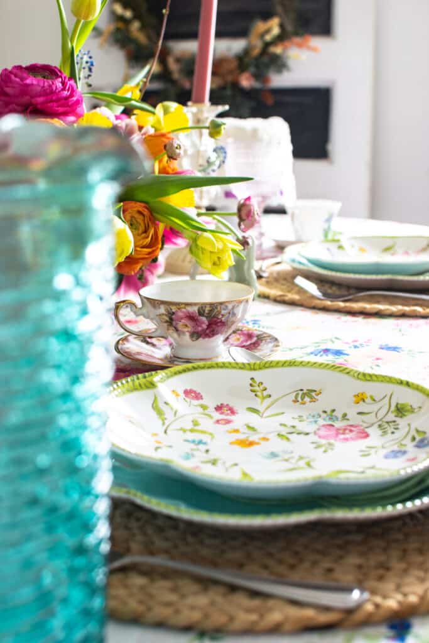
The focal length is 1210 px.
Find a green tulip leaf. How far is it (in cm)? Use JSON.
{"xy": [171, 186], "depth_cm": 104.2}
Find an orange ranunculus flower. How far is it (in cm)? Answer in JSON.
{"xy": [140, 237], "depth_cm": 107.0}
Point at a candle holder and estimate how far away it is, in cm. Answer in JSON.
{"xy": [203, 149], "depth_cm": 142.8}
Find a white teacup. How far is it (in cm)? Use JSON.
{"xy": [190, 314], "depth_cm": 101.5}
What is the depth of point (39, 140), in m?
0.563
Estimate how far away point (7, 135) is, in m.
0.559
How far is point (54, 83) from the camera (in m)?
1.035
